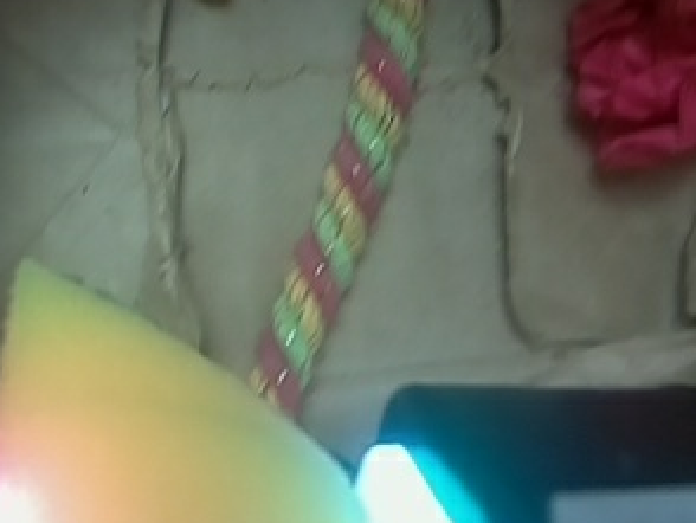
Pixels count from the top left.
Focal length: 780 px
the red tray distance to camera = red tray not visible
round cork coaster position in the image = no round cork coaster visible
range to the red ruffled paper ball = 22.3 cm
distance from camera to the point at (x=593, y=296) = 25.8 cm
